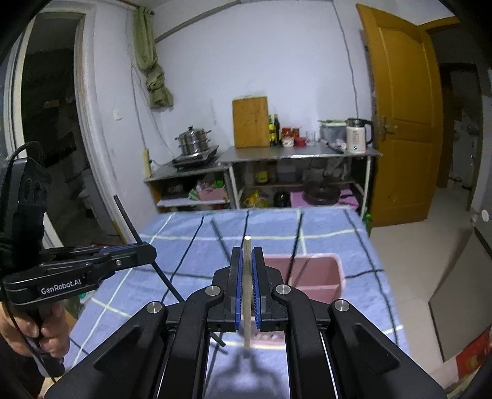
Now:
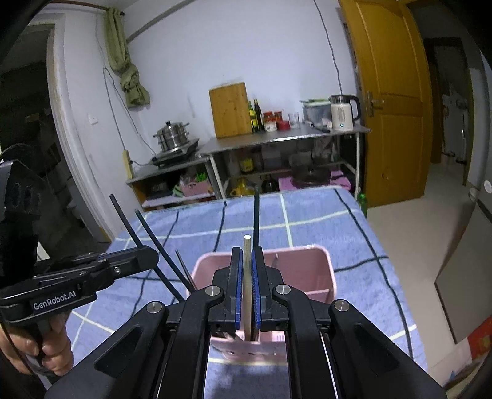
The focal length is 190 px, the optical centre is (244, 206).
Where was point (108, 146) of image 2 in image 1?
[130, 143]
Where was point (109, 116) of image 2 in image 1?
[133, 114]
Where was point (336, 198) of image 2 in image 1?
[345, 217]
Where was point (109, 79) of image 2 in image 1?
[136, 77]
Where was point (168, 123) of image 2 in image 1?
[191, 129]
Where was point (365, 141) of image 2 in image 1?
[375, 164]
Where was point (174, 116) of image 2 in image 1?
[196, 121]
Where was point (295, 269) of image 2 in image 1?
[313, 271]
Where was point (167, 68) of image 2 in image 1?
[193, 74]
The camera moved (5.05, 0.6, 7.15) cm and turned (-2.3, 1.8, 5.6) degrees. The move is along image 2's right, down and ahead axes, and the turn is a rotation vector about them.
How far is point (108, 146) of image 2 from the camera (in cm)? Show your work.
Match in image 1: (130, 143)
Lens distortion: too large to triangulate
Depth by eye ~ 110.5 cm
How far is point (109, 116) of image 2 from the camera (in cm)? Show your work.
Match in image 1: (133, 114)
Lens distortion: too large to triangulate
Depth by eye ~ 109.0 cm
